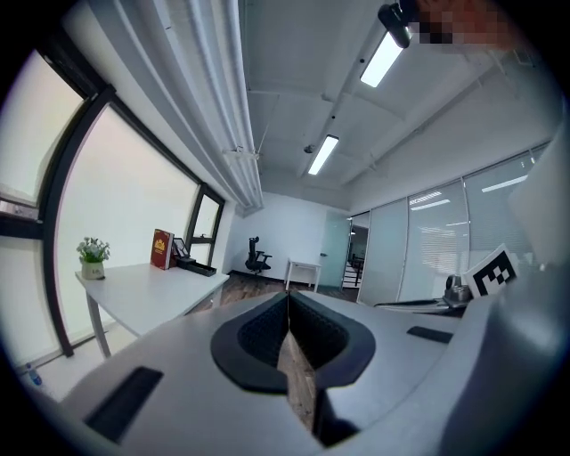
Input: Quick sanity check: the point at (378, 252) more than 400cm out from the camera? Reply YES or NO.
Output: NO
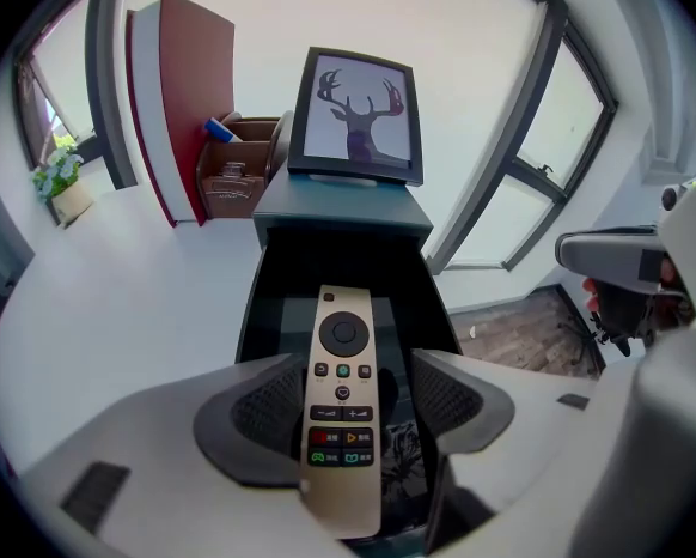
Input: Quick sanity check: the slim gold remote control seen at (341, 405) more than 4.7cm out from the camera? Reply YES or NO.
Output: YES
